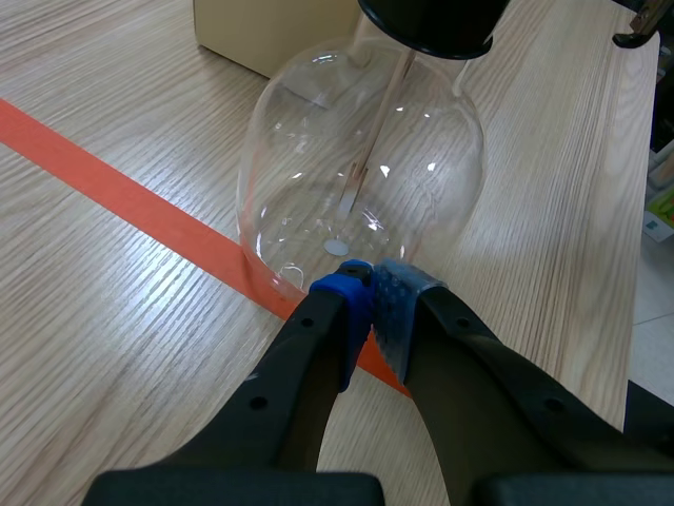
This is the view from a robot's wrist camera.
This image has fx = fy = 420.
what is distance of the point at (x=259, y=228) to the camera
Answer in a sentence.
From where the picture was taken, the point at (x=259, y=228) is about 194 mm away.
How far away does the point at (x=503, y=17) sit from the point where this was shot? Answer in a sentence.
Seen from the camera, the point at (x=503, y=17) lies at a depth of 380 mm.
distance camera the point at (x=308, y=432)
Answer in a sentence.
The point at (x=308, y=432) sits 77 mm from the camera.
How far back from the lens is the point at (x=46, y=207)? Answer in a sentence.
As far as I can tell, the point at (x=46, y=207) is 184 mm from the camera.
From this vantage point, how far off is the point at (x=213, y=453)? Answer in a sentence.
The z-distance from the camera to the point at (x=213, y=453) is 58 mm.
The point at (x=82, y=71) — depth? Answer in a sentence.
Seen from the camera, the point at (x=82, y=71) lies at a depth of 230 mm.
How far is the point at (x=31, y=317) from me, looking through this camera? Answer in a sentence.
The camera sees the point at (x=31, y=317) at a depth of 159 mm.
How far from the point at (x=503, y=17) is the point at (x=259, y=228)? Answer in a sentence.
The distance separating the point at (x=259, y=228) and the point at (x=503, y=17) is roughly 339 mm.
